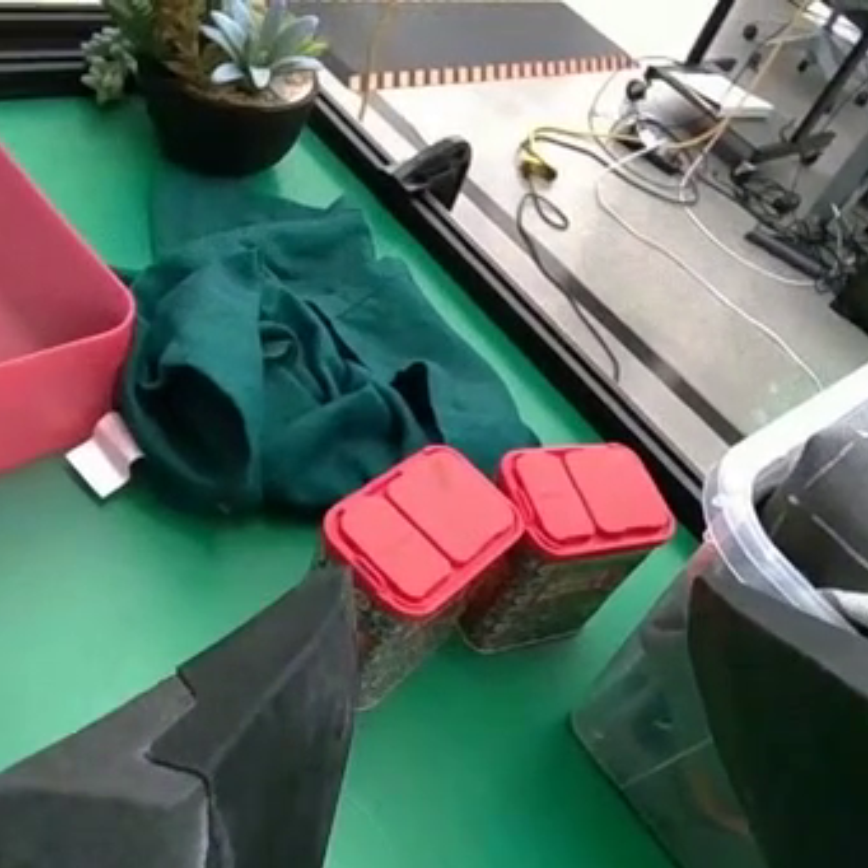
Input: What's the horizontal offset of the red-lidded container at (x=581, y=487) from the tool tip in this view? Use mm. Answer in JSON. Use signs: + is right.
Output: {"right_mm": 38}
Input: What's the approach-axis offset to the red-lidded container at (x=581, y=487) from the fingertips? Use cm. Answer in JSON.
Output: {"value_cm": 19.6}
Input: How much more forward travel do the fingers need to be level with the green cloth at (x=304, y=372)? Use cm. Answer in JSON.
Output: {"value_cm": 26.4}
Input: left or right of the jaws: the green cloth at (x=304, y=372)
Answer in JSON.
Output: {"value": "left"}
